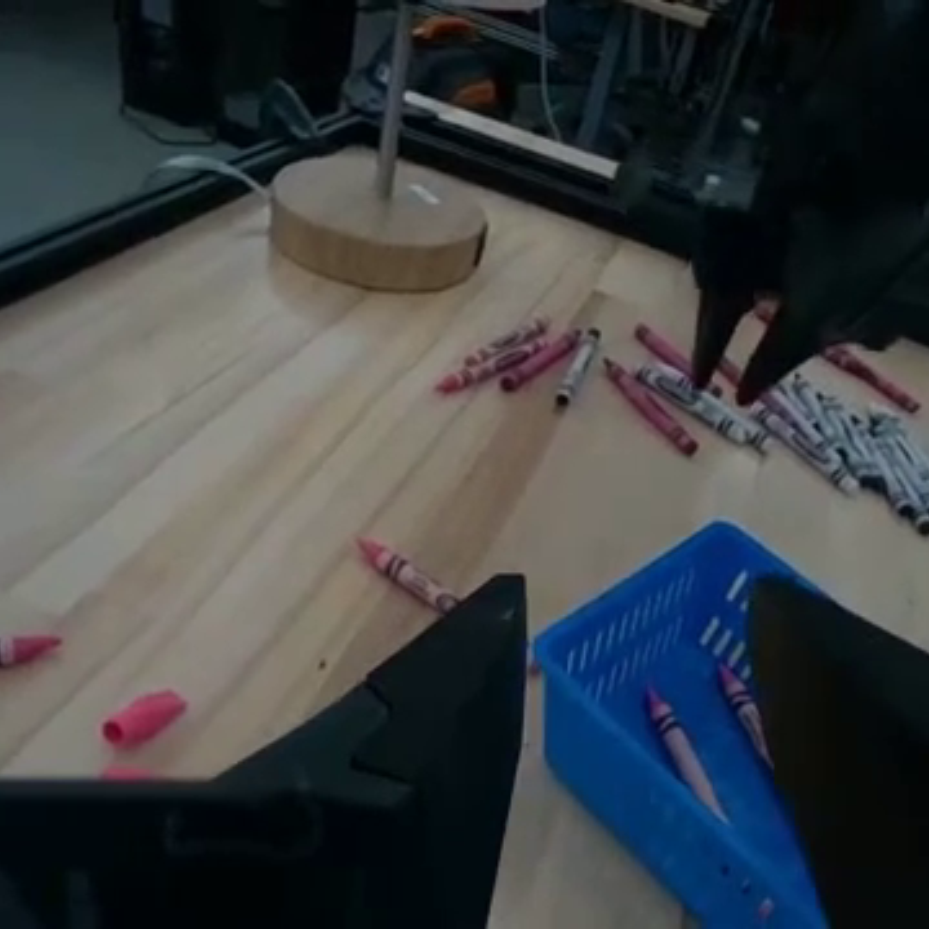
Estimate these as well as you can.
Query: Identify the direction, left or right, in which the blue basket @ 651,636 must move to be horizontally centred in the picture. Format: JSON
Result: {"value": "left"}
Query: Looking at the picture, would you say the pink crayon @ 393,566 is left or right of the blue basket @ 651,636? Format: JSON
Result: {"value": "left"}
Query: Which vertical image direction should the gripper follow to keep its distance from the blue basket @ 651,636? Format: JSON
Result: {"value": "up"}
